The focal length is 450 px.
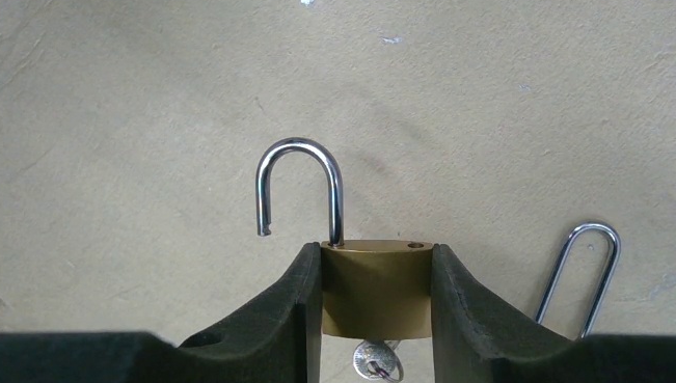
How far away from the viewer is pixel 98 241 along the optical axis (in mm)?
224

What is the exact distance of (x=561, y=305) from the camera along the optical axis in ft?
0.602

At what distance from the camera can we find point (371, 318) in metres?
0.143

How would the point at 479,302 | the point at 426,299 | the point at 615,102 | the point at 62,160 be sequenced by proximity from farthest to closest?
the point at 62,160 → the point at 615,102 → the point at 426,299 → the point at 479,302

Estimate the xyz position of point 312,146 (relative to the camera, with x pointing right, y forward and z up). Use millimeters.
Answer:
(-8, 148, 14)

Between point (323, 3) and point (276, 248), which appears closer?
point (323, 3)

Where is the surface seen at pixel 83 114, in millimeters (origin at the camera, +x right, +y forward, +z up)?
(-111, 212, 34)

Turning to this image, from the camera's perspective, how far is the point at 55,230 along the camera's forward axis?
0.228 m

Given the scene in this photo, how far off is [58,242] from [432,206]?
17.9 cm

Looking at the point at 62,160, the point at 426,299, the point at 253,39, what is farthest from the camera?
the point at 62,160

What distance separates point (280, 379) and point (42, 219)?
20.2 centimetres

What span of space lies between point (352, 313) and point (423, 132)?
0.080m

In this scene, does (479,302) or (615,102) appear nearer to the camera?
(479,302)

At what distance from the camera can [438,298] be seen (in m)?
0.118

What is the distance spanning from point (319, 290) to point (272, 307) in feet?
0.100

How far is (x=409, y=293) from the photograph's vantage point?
0.141m

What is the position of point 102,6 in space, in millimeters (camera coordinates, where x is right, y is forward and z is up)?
(-97, 200, 77)

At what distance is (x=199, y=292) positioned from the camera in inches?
8.60

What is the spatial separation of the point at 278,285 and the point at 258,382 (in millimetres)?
46

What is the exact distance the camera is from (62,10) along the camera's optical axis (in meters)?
0.204

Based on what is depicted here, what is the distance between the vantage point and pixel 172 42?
19.6 centimetres

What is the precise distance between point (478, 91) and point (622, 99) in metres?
0.055
